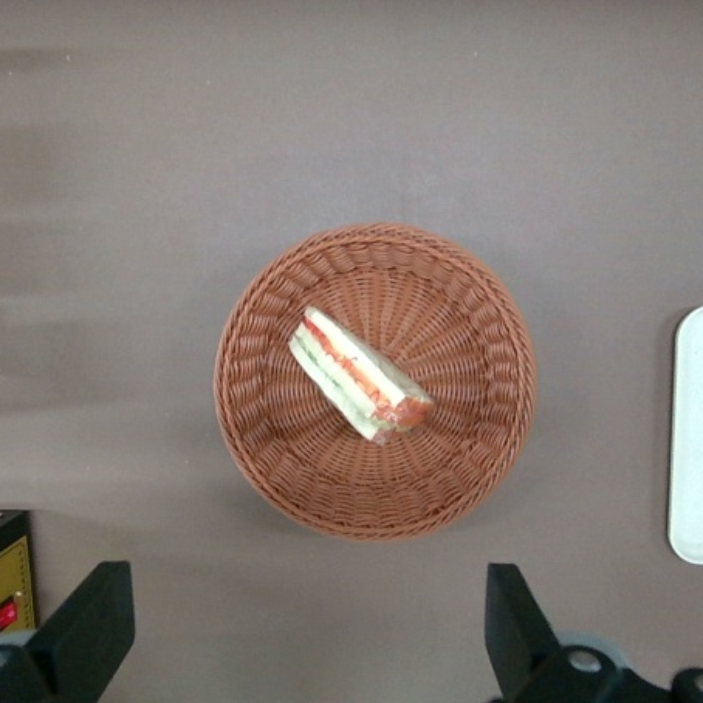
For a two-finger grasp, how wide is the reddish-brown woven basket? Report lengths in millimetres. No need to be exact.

288

